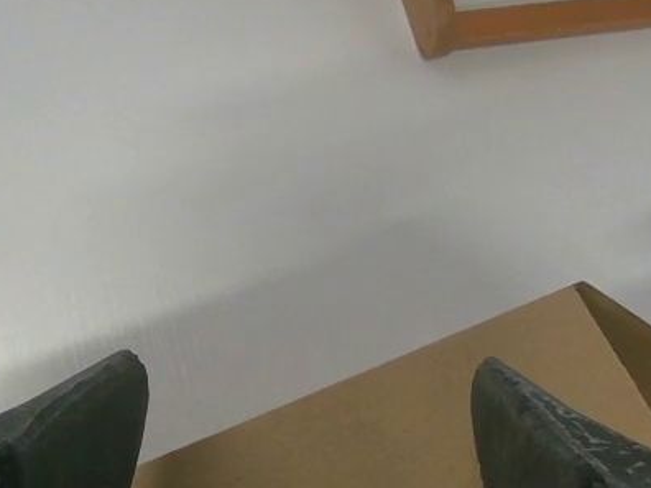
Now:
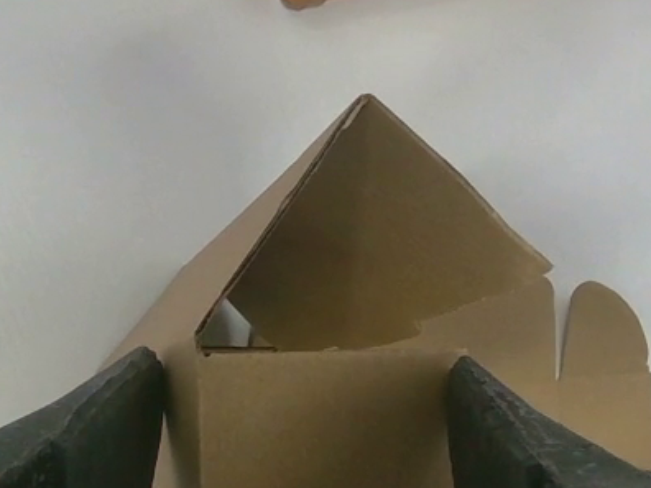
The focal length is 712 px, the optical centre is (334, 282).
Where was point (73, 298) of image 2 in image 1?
[220, 265]
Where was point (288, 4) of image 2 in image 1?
[422, 52]
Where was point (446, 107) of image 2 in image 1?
[569, 144]
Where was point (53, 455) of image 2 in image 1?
on the gripper
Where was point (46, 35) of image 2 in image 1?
[231, 78]
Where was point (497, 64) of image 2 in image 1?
[626, 110]
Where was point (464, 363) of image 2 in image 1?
on the gripper
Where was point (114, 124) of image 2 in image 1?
[271, 141]
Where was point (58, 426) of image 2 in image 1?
on the gripper
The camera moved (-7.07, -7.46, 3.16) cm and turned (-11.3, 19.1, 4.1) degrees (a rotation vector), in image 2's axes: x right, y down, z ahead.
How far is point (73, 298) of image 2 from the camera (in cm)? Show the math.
Match in image 1: (220, 265)
Lens distortion: small
Corrected for the turn = (220, 265) rotated by (11.3, -19.1, -4.1) degrees = (-62, 129)
Parallax in y = 129 - 298 = -169 px
Pixels from centre = 129 - 282 = -153 px
Depth = (focal length * move down - pixels from centre * move ahead) / parallax = (712 * (-7.46) - (-153) * 3.16) / (-169) = (-5311.52 - (-483.48)) / (-169) = -4828.04 / (-169) = 28.6 cm
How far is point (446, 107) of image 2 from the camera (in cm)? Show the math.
Match in image 1: (569, 144)
Lens distortion: small
Corrected for the turn = (569, 144) rotated by (11.3, -19.1, -4.1) degrees = (314, -8)
Parallax in x = 314 - 446 = -132 px
Pixels from centre = 314 - 334 = -20 px
Depth = (focal length * move right - pixels from centre * move ahead) / parallax = (712 * (-7.07) - (-20) * 3.16) / (-132) = (-5033.84 - (-63.2)) / (-132) = -4970.64 / (-132) = 37.7 cm
